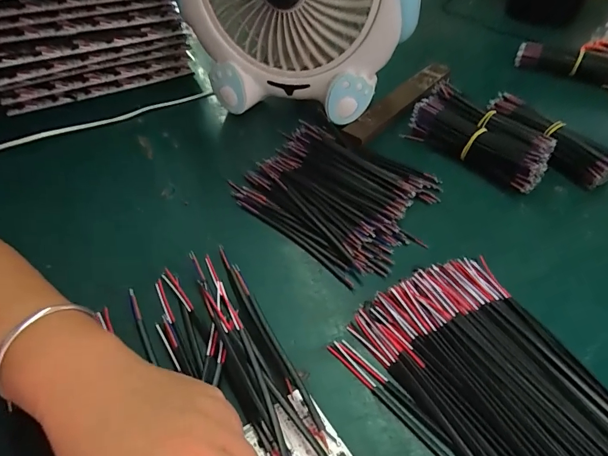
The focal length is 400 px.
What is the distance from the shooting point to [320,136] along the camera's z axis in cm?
44.0

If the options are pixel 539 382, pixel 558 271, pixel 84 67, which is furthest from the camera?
pixel 84 67

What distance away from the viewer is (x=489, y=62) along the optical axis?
582 millimetres

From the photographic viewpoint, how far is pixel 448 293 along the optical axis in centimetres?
30.1

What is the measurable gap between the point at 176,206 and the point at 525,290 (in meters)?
0.329

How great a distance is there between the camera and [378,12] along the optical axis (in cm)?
38.3

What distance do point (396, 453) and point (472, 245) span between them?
7.61 inches

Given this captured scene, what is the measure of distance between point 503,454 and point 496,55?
54.2cm

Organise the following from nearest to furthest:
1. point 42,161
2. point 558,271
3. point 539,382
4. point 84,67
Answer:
point 539,382 → point 558,271 → point 42,161 → point 84,67

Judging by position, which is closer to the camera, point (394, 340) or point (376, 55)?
point (394, 340)

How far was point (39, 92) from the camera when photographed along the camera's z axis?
0.511 metres

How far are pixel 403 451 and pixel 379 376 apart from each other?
0.157 feet

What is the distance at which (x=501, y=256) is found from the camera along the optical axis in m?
0.356

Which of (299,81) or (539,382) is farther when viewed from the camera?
(299,81)

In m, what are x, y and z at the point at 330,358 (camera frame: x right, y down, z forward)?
(0.020, 0.096, 0.294)

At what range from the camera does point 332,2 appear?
394 millimetres

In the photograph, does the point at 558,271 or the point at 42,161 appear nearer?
the point at 558,271

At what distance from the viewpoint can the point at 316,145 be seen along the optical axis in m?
0.432

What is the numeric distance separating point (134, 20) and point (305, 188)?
338 millimetres

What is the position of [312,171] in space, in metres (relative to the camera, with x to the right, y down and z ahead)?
(0.009, -0.057, 0.409)

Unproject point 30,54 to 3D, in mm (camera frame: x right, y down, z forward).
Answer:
(-320, -204, 469)

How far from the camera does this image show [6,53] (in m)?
0.463

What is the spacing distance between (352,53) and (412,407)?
33.9cm
